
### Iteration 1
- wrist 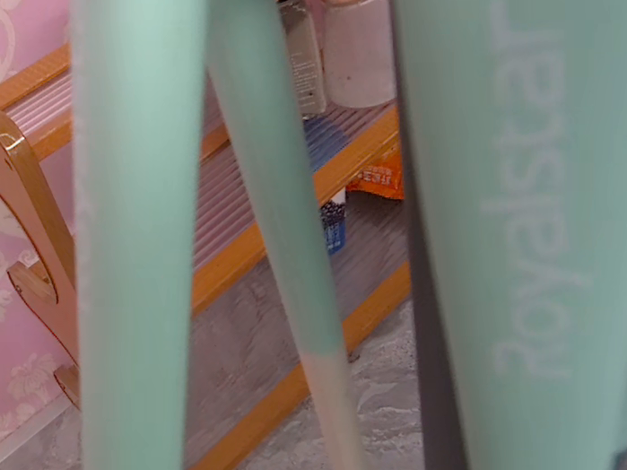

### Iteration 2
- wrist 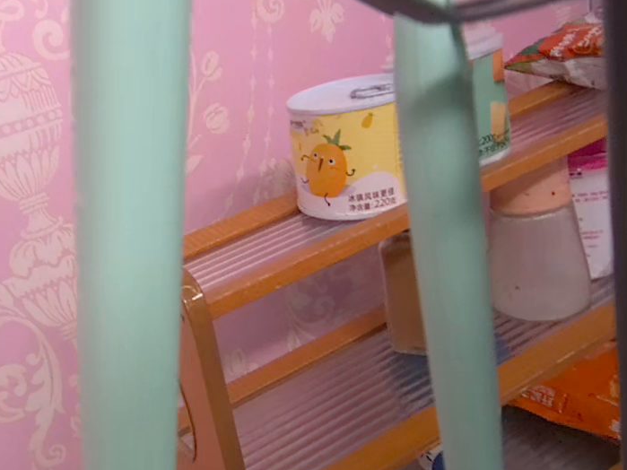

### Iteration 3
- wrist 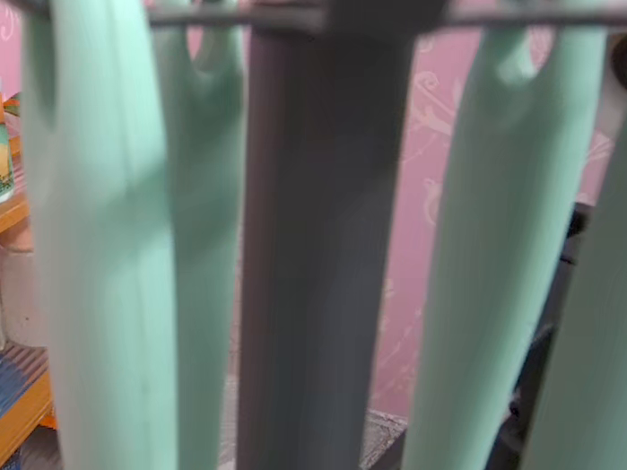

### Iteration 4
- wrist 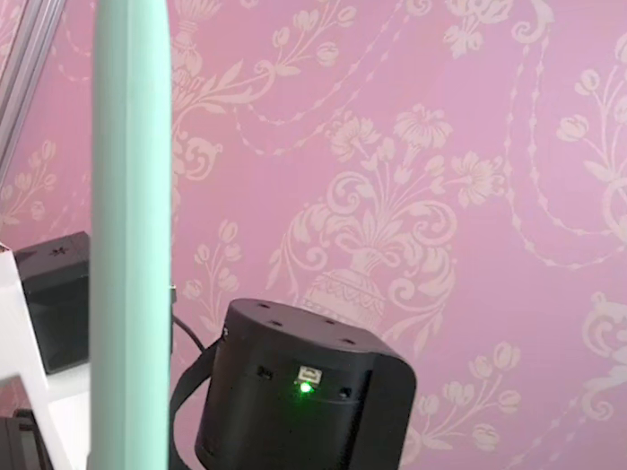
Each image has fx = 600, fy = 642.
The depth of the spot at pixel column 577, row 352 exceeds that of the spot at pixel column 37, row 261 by 48.1 centimeters.
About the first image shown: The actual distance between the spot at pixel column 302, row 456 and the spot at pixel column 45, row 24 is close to 36.6 centimeters.
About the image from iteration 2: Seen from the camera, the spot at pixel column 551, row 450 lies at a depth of 61.6 centimeters.
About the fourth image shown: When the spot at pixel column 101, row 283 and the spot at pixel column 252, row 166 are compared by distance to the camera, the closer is the spot at pixel column 101, row 283.
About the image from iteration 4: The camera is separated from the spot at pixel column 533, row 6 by 65.8 centimeters.
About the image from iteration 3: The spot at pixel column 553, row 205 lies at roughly 9.9 centimeters from the camera.
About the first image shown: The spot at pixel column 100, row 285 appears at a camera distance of 5.6 centimeters.
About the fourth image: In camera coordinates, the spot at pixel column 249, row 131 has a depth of 69.5 centimeters.
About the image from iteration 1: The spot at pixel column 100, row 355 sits 5.8 centimeters from the camera.
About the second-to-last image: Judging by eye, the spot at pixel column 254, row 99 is 7.3 centimeters from the camera.
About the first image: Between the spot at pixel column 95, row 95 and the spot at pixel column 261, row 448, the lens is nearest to the spot at pixel column 95, row 95.
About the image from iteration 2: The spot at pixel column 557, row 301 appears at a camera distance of 51.1 centimeters.
